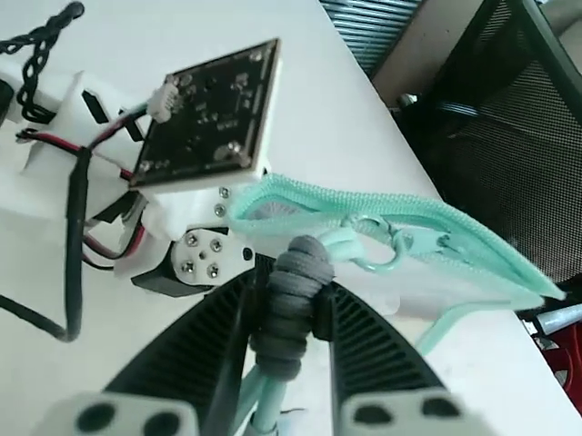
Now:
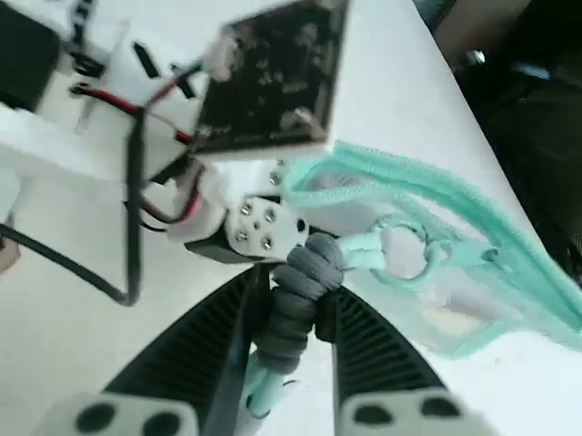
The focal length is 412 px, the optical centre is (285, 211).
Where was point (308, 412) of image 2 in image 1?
out of view
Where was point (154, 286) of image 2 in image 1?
[98, 324]
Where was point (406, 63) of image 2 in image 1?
[346, 104]
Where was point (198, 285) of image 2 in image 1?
[146, 321]
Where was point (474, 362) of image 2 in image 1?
hidden
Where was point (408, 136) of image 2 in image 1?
[351, 170]
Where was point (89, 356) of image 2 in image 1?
[27, 402]
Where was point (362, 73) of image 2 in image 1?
[305, 113]
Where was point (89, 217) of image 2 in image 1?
[28, 255]
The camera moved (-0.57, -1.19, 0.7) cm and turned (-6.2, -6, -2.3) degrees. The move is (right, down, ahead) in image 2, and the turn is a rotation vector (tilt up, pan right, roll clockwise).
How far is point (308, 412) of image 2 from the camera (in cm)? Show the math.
In image 1: out of view, so can't triangulate
Estimated depth: about 30.4 cm
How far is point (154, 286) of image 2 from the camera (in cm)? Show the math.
In image 1: (98, 324)
Lens distortion: small
With the camera's turn undone = (98, 324) rotated by (6.2, 6, 2.3) degrees = (148, 267)
Parallax in y = 267 - 286 = -19 px
Pixels from centre = 267 - 211 = 56 px
Depth = (focal length * move down - pixels from centre * move ahead) / parallax = (412 * (-1.19) - 56 * 0.7) / (-19) = (-490.28 - 39.2) / (-19) = -529.48 / (-19) = 27.9 cm
